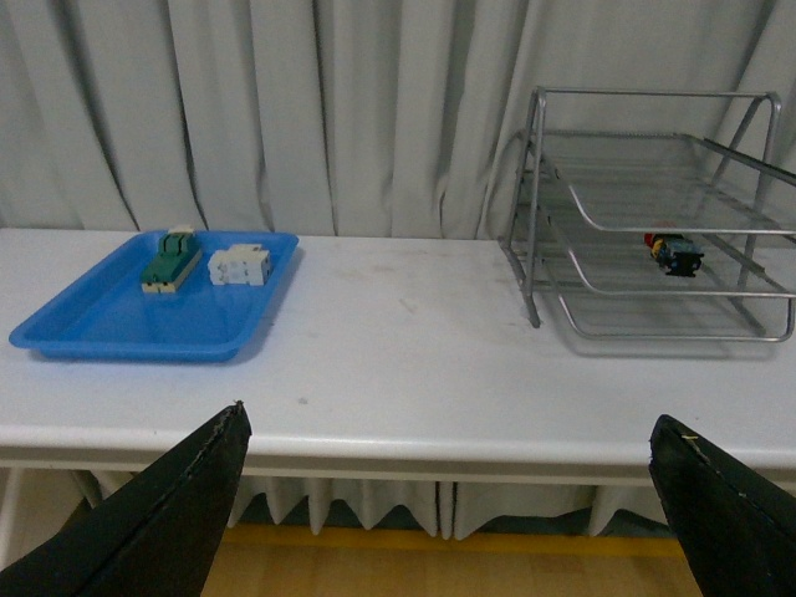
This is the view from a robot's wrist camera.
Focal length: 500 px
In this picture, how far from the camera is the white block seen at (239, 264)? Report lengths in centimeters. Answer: 67.8cm.
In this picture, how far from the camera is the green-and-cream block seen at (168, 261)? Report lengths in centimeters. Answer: 69.1cm.
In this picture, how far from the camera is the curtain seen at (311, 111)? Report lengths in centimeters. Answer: 71.9cm.
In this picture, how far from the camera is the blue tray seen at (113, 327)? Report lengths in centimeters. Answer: 60.6cm.
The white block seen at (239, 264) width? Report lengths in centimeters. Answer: 8.4cm.
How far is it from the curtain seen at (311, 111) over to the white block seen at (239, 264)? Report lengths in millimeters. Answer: 247mm.
